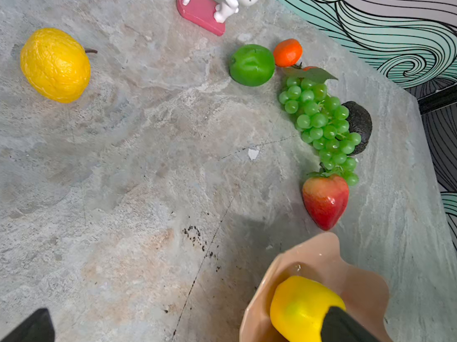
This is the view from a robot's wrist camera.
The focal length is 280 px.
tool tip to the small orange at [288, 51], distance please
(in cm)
approximately 41.9 cm

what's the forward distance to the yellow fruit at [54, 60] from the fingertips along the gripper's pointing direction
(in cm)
approximately 17.0 cm

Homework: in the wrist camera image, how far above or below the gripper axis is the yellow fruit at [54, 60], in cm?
5.4 cm up

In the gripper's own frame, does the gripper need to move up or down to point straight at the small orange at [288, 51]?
up

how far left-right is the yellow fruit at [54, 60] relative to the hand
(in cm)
10.3 cm to the left

